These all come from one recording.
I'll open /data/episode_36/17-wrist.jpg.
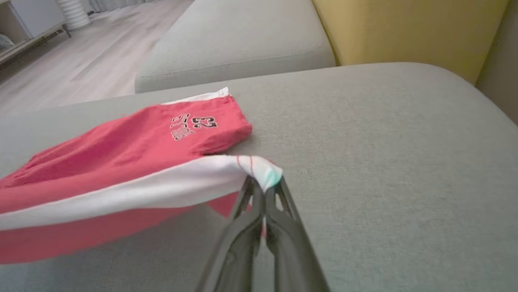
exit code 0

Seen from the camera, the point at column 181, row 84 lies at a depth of 71.6 cm.
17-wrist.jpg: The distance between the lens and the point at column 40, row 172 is 28.9 cm.
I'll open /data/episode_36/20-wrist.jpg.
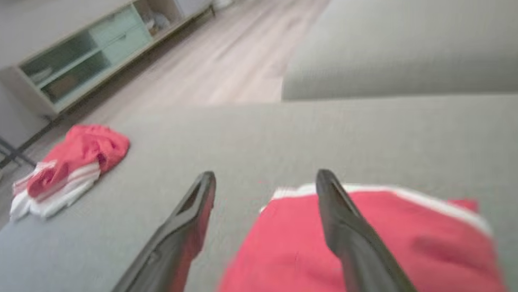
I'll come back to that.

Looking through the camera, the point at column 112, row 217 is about 33.6 cm away.
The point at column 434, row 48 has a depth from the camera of 44.3 cm.
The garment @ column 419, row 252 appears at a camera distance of 13.3 cm.
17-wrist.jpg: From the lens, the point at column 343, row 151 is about 31.4 cm away.
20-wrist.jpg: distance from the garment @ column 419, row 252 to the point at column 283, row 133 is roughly 23.0 cm
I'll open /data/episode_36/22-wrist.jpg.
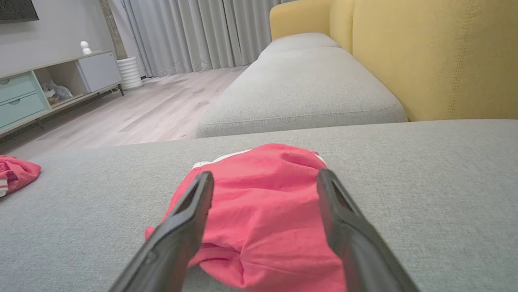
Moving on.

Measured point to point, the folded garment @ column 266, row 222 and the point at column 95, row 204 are 26.2 cm apart.
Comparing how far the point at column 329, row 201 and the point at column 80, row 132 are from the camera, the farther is the point at column 80, row 132.
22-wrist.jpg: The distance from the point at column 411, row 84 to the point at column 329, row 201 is 73.4 cm.
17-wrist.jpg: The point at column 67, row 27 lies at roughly 288.9 cm from the camera.
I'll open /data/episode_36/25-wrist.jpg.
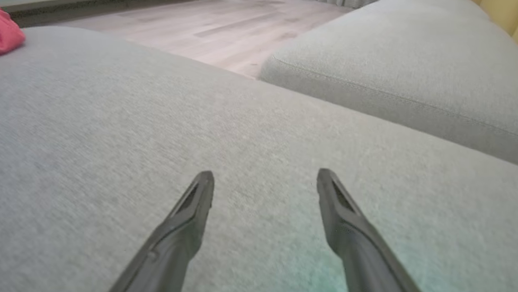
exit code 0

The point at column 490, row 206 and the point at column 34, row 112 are 31.8 cm apart.
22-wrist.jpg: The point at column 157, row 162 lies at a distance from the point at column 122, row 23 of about 400.6 cm.
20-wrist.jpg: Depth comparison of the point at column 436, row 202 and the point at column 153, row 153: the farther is the point at column 153, row 153.
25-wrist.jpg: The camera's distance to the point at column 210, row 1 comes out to 267.5 cm.
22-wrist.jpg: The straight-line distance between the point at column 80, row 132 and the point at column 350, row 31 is 204.7 cm.
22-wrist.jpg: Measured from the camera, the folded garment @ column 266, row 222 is 17.9 cm away.
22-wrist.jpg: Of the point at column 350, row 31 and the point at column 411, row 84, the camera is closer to the point at column 411, row 84.
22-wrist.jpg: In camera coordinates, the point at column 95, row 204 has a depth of 32.9 cm.
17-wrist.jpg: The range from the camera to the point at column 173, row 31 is 92.0 cm.
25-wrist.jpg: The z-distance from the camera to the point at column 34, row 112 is 19.2 cm.
